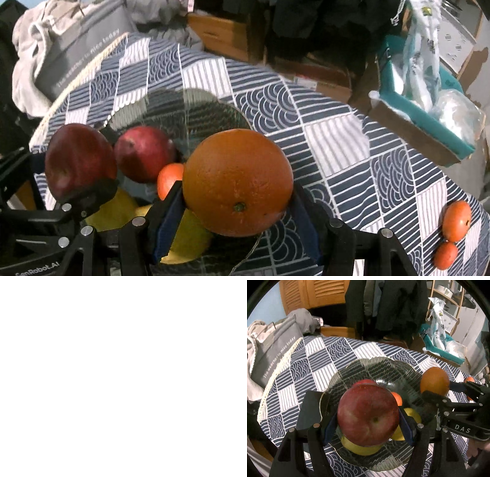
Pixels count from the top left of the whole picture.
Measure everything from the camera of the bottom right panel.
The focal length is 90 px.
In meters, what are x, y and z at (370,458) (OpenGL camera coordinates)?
(0.006, -0.157, -0.144)

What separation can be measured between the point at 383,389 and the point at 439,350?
480mm

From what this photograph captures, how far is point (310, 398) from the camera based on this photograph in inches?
8.02

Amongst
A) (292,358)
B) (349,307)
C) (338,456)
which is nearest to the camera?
(338,456)

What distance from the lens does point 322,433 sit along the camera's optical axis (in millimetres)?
64

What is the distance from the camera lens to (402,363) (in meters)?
0.215

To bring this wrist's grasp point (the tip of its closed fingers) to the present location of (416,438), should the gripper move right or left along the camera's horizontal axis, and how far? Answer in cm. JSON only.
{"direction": "right", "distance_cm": 4.2}

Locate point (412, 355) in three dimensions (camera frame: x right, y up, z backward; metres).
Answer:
(0.144, 0.085, -0.268)

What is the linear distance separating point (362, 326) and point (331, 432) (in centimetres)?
77.9

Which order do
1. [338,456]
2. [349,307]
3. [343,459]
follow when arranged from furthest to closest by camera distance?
1. [349,307]
2. [338,456]
3. [343,459]

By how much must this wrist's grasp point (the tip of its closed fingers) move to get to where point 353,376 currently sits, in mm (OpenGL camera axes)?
(-37, 51, -115)

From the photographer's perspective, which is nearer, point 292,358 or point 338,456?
point 338,456

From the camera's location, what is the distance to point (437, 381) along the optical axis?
4.62 inches

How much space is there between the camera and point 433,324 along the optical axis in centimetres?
36.8

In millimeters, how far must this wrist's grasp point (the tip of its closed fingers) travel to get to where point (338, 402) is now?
108

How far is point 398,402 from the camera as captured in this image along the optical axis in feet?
0.572

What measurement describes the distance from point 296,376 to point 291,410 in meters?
0.107

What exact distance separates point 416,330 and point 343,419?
635 millimetres

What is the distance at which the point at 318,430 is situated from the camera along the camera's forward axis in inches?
2.58

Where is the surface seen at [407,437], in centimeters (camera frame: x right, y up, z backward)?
(3.7, -5.1, -7.0)

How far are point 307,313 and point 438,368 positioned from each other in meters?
0.759

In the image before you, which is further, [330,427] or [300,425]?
[300,425]

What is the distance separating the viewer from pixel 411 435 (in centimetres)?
6.5

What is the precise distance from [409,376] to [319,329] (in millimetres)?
803

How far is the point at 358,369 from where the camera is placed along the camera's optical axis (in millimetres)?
253

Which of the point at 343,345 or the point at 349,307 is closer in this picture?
the point at 343,345

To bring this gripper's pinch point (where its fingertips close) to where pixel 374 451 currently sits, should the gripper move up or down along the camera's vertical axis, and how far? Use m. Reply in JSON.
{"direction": "down", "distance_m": 0.084}
